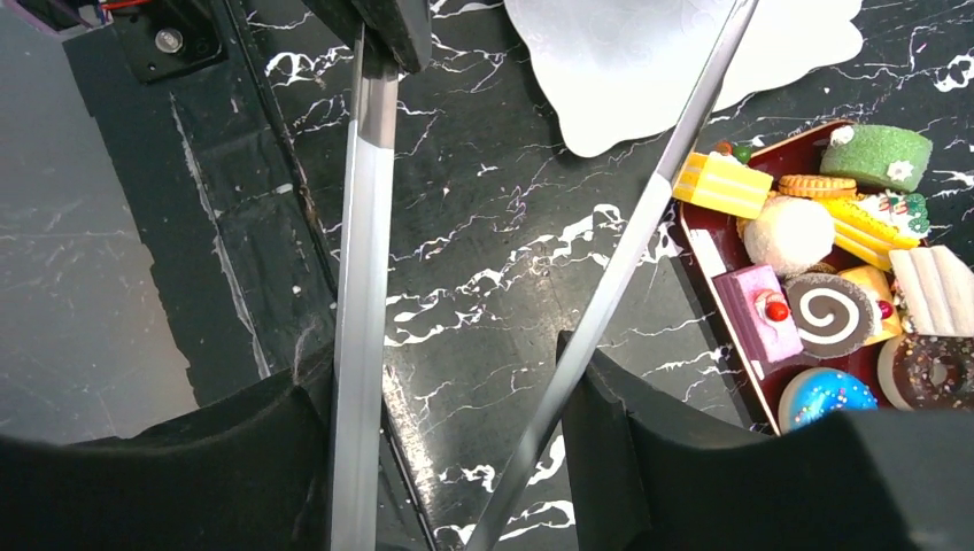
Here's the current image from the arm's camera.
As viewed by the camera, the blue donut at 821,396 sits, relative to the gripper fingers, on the right.
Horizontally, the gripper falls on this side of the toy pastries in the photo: left
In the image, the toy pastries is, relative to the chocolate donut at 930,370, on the left.
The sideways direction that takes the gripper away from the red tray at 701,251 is left.
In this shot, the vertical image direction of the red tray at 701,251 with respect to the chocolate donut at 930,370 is up.
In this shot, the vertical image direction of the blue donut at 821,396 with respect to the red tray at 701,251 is down.
